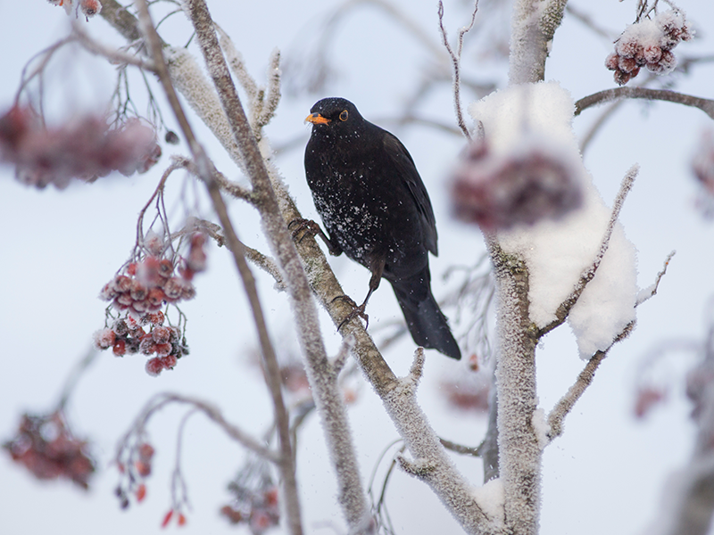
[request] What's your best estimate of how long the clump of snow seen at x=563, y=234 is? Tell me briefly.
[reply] Looks like 0.245 metres.
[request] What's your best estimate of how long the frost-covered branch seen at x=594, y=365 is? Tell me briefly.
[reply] Looks like 0.195 metres.
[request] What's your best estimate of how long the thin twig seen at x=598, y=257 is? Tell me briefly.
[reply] Looks like 0.167 metres.
